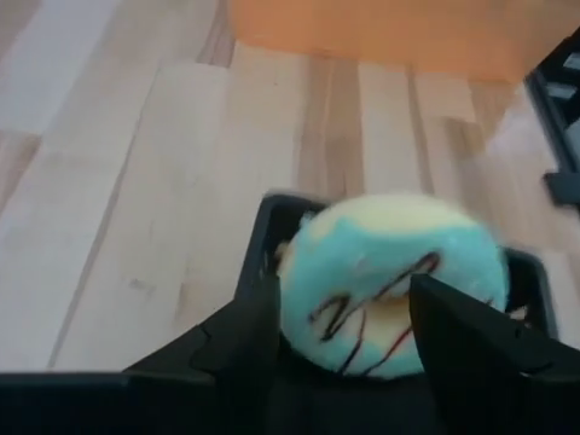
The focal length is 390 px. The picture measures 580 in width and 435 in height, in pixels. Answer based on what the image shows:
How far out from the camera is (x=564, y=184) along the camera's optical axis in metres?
0.246

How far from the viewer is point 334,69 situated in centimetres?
28.8

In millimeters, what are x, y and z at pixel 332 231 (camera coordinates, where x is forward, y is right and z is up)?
(114, 13, -4)

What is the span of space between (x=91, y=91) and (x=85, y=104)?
12 millimetres

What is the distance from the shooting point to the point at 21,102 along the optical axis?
0.758 feet

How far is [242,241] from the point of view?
0.200 meters

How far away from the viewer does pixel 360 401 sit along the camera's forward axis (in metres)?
0.158

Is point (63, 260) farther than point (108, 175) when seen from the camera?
No

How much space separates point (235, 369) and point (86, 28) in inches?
11.47

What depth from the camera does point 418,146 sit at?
25.5 centimetres

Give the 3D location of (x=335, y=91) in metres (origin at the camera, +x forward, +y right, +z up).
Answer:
(0.274, 0.032, 0.089)

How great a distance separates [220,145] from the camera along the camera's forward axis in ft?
0.765

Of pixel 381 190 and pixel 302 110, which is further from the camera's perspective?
pixel 302 110

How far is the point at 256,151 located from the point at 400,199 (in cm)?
13.1

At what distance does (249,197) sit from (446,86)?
0.614 feet

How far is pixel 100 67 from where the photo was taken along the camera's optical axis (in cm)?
25.5

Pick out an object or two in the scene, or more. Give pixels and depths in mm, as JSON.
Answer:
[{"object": "dark squiggle", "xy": [390, 284], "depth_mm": 114}]

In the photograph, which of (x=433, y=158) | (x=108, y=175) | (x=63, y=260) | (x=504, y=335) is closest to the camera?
(x=504, y=335)
